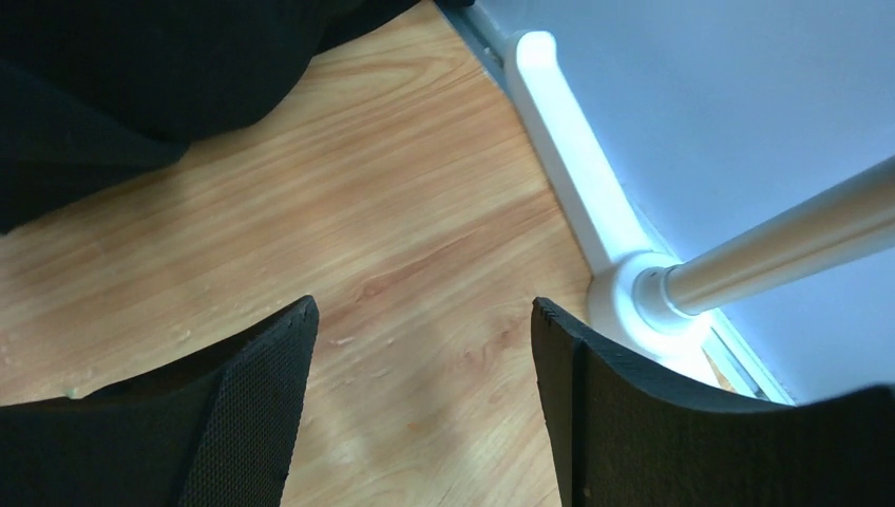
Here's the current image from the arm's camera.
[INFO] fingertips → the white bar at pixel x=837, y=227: 13.1 cm
